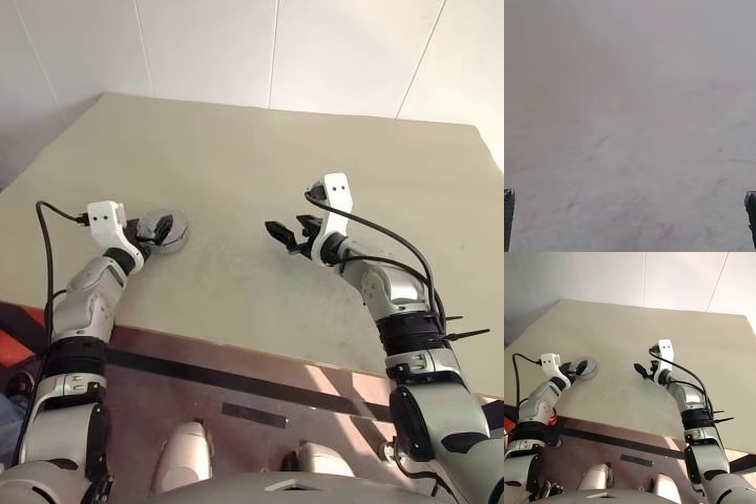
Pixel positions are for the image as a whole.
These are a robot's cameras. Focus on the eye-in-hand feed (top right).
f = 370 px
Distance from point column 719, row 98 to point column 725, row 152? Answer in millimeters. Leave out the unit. 38
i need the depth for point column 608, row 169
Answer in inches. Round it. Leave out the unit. 8
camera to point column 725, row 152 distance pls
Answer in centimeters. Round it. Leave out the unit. 18
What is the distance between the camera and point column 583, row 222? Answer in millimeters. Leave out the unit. 173
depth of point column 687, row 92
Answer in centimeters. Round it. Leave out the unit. 22
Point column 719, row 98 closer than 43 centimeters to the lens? yes
